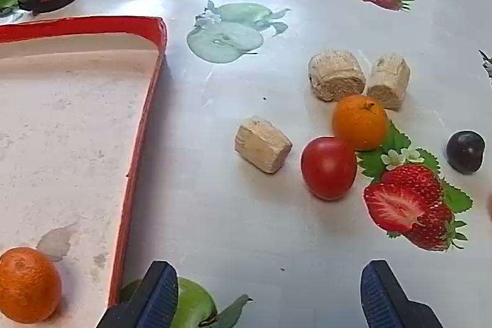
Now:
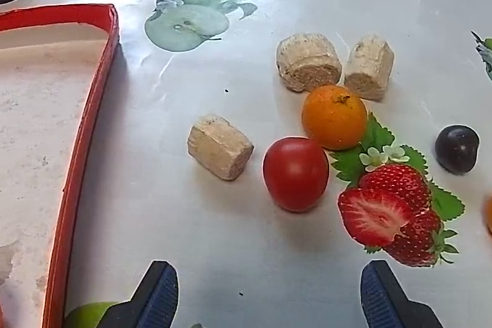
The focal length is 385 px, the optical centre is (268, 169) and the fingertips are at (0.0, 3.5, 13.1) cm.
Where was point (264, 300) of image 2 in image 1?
[301, 276]
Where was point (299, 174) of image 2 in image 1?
[332, 168]
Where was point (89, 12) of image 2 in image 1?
[137, 23]
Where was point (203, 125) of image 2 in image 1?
[249, 125]
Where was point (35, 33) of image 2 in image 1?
[84, 41]
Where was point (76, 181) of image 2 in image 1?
[133, 172]
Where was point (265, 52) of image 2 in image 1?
[296, 66]
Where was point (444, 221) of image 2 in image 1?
[455, 213]
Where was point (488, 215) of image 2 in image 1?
out of view
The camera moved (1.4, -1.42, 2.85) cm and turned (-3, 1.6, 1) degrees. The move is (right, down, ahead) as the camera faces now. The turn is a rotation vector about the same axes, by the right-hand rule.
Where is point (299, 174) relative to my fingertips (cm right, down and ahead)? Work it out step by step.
Same point in image 1: (332, 168)
Lens distortion: small
Corrected for the turn = (332, 168) rotated by (3, -1.6, -1) degrees = (321, 147)
Shift in y = 147 − 174 = -27 px
Pixels from centre = 147 − 169 = -22 px
Depth = (focal length × move down − pixels from centre × move ahead) ÷ shift = (385 × (-1.42) − (-22) × 2.85) ÷ (-27) = (-546.7 − (-62.7)) ÷ (-27) = -484 ÷ (-27) = 17.9 cm
Right of the camera = (x − centre x) × depth ÷ focal length = (299 − 268) × 17.9 ÷ 385 = 1.4 cm
Down from the camera = (y − centre y) × depth ÷ focal length = (174 − 169) × 17.9 ÷ 385 = 0.2 cm
Offset = (right, down, depth) − fingertips = (1.4, 0.2, 17.9) − (0.0, 3.5, 13.1) = (1.4, -3.3, 4.8) cm
Is that point where the fingertips would close? no
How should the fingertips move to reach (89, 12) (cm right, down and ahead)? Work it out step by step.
Same point in image 1: (137, 23)
Lens distortion: too large to triangulate
Estimated depth ≈ 22.0 cm
Right of the camera ≈ -11.9 cm
Down from the camera ≈ -10.4 cm
Offset = (right, down, depth) − fingertips = (-11.9, -10.4, 22.0) − (0.0, 3.5, 13.1) = (-11.9, -13.9, 8.9) cm
Is that point where the fingertips would close? no
